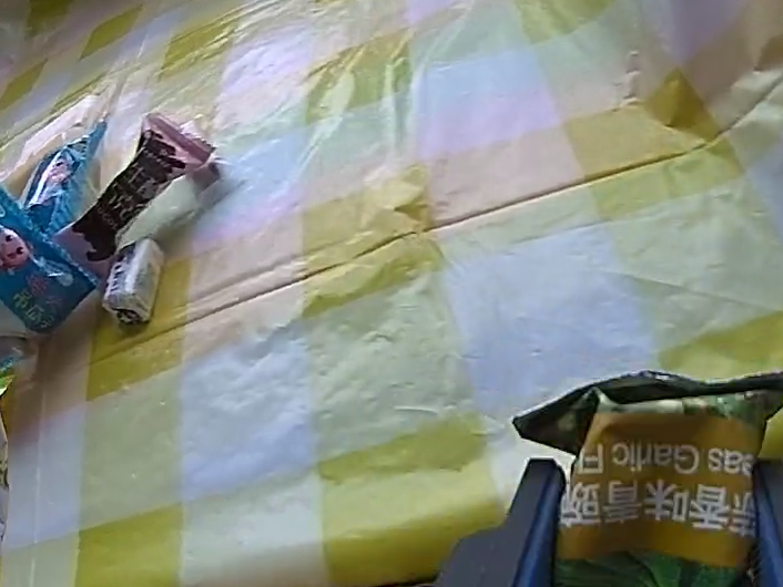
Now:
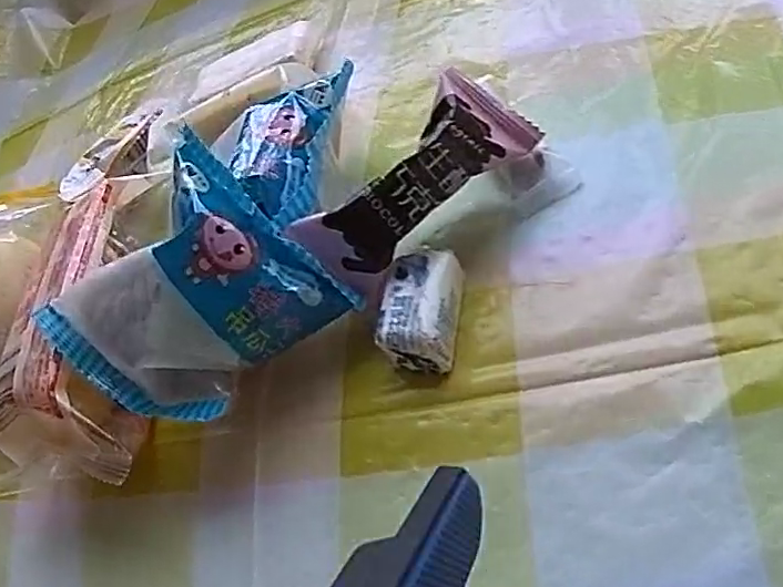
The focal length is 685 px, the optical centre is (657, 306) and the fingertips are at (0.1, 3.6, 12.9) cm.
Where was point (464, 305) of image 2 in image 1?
[162, 275]
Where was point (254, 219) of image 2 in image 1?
[32, 232]
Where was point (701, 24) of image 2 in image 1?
[353, 46]
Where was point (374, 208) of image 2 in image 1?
[99, 214]
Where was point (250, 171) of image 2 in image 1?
[34, 202]
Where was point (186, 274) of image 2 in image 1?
out of view
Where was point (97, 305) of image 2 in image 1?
out of view
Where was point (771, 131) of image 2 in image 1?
[374, 116]
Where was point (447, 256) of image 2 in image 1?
[147, 242]
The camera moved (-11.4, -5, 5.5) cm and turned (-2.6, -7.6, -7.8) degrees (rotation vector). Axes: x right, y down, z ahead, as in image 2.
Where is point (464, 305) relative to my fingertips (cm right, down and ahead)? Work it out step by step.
Match in image 1: (162, 275)
Lens distortion: too large to triangulate
Estimated depth: about 20.3 cm
Right of the camera: about -5.9 cm
Down from the camera: about 0.0 cm
From the fingertips = (right, down, depth) - fingertips = (-5.9, 0.0, 20.3) - (0.1, 3.6, 12.9) = (-6.0, -3.6, 7.4) cm
If I closed now, would that point be between the fingertips? no
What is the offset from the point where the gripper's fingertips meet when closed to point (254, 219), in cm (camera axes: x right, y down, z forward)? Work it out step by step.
Match in image 1: (32, 232)
Lens distortion: too large to triangulate
Estimated depth: about 16.9 cm
Right of the camera: about -11.4 cm
Down from the camera: about -2.4 cm
From the fingertips = (right, down, depth) - fingertips = (-11.4, -2.4, 16.9) - (0.1, 3.6, 12.9) = (-11.5, -6.0, 4.0) cm
If I closed now, would that point be between the fingertips? no
